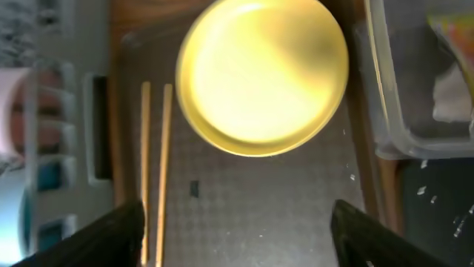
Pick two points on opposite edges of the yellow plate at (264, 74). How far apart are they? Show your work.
Actual size: about 18.9 cm
Edge pixels: (175, 78), (347, 78)
Apparent size = 347 - 175 = 172 px
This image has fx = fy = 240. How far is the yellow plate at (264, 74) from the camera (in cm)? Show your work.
Depth = focal length * actual size / apparent size = 240 * 18.9 / 172 = 26.4 cm
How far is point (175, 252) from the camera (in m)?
0.30
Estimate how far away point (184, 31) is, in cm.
31.4
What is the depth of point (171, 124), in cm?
30.9
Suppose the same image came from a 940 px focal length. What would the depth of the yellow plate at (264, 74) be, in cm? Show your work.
Depth = focal length * actual size / apparent size = 940 * 18.9 / 172 = 103.3 cm
